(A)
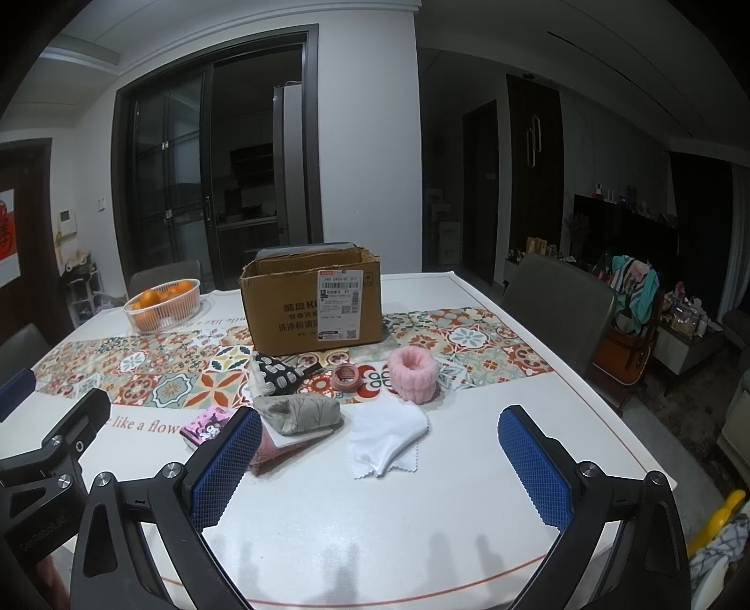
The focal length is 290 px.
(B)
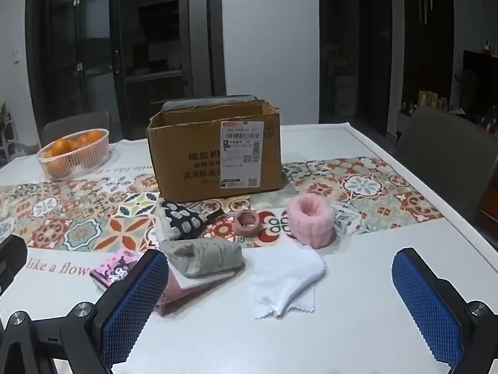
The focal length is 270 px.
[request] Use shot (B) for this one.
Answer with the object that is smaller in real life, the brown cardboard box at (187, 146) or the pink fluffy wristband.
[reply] The pink fluffy wristband
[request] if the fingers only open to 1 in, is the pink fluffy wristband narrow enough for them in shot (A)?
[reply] No
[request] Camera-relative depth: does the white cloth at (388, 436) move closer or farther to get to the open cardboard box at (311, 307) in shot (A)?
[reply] Farther
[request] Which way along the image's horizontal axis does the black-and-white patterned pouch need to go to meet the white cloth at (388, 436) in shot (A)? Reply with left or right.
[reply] Right
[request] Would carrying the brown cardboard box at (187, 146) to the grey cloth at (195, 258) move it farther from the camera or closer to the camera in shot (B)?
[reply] Closer
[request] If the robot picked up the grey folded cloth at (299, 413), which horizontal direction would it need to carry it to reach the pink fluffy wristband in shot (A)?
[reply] Right
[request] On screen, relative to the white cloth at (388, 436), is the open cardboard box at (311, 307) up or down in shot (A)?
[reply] Up
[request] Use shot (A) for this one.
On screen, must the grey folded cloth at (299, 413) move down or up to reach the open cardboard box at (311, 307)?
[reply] Up
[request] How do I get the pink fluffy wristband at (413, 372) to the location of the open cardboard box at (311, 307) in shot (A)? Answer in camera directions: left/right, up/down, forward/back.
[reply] 6 in to the left, then 3 in up, then 4 in forward
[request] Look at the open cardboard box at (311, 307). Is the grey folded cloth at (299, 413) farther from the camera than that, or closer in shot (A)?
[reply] Closer
